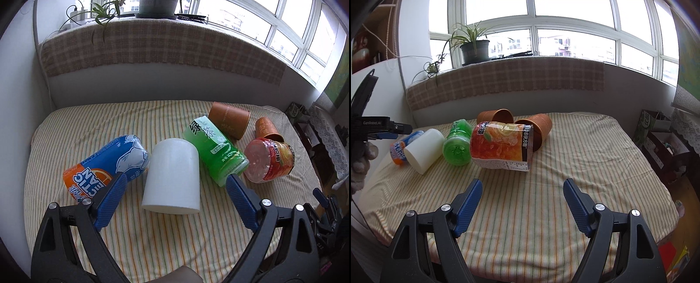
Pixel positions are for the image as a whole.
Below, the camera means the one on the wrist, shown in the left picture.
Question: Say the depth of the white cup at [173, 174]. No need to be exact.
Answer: From the viewpoint of this photo, the white cup at [173, 174] is 15 cm away.

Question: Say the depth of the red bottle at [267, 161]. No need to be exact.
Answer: From the viewpoint of this photo, the red bottle at [267, 161] is 18 cm away.

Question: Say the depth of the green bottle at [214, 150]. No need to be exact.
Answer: From the viewpoint of this photo, the green bottle at [214, 150] is 20 cm away.

